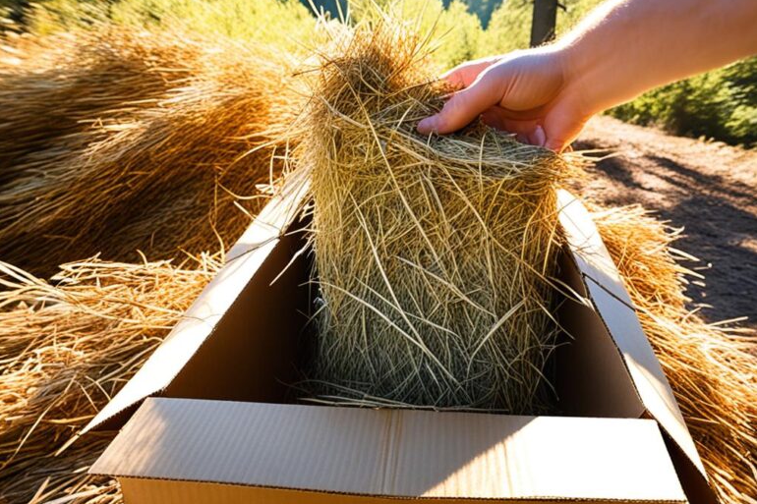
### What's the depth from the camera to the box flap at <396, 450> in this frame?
0.333 metres

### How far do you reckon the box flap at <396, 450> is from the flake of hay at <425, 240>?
0.188 metres

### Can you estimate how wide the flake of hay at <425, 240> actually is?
0.221 metres

